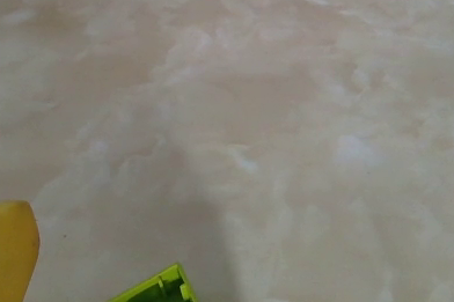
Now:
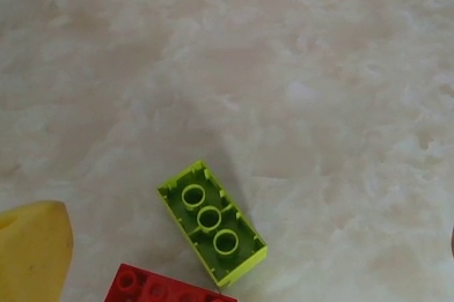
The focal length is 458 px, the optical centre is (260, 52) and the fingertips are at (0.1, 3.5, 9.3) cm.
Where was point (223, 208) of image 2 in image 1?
out of view
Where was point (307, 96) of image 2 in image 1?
[368, 161]
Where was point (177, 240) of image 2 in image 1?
out of view
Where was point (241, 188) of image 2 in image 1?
out of view
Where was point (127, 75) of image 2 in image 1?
[94, 100]
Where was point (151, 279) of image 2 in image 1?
out of view
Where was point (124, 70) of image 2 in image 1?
[91, 91]
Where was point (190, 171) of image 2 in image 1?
[156, 285]
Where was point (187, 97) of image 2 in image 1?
[177, 144]
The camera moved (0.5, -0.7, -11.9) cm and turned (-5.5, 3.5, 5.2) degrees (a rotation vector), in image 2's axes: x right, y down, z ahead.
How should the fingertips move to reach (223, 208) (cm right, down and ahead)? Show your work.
Match in image 1: out of view, so can't triangulate
Estimated depth ≈ 26.0 cm
Right of the camera = (x - centre x) × depth / focal length = (223 - 260) × 26.0 / 458 = -2.1 cm
Down from the camera = (y - centre y) × depth / focal length = (208 - 52) × 26.0 / 458 = 8.9 cm
From the fingertips = (right, down, depth) - fingertips = (-2.1, 8.9, 26.0) - (0.1, 3.5, 9.3) = (-2.2, 5.4, 16.7) cm
If I closed now, would that point be between the fingertips? no
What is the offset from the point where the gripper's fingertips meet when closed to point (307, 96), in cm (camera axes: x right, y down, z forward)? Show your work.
Match in image 1: (368, 161)
Lens distortion: small
Corrected for the turn = (368, 161) rotated by (5.5, -3.5, -5.2) degrees = (344, 106)
Disparity in x = 344 - 307 = 37 px
Pixels from centre = 344 - 260 = 84 px
Depth = (focal length × move right - pixels from centre × move ahead) / disparity = (458 × 0.5 - 84 × (-11.9)) / 37 = (229 - (-999.6)) / 37 = 1228.6 / 37 = 33.2 cm
Right of the camera = (x - centre x) × depth / focal length = (307 - 260) × 33.2 / 458 = 3.4 cm
Down from the camera = (y - centre y) × depth / focal length = (96 - 52) × 33.2 / 458 = 3.2 cm
From the fingertips = (right, down, depth) - fingertips = (3.4, 3.2, 33.2) - (0.1, 3.5, 9.3) = (3.3, -0.3, 23.9) cm
If I closed now, would that point be between the fingertips? no
